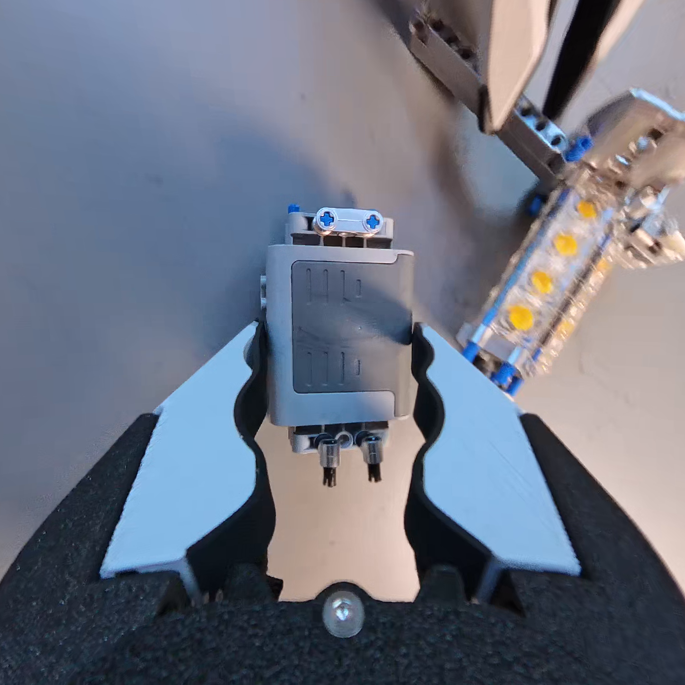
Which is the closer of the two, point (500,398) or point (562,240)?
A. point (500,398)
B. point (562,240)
A
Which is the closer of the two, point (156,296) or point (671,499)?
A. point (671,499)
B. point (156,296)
B
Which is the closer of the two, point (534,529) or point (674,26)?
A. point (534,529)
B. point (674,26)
A
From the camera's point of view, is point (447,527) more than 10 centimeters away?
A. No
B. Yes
A
